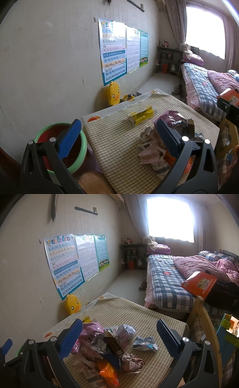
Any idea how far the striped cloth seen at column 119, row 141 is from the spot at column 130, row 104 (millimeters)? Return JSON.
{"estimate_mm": 231}
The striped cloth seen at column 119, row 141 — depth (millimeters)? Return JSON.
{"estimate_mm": 305}
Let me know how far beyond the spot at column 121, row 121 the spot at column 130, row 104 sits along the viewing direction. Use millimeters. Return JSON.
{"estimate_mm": 102}
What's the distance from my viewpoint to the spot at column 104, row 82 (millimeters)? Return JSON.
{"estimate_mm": 802}
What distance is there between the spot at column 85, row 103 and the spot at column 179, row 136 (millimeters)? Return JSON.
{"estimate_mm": 695}
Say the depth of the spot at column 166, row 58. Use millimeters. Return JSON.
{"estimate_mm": 2170}
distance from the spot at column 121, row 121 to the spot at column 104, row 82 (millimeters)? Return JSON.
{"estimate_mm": 487}
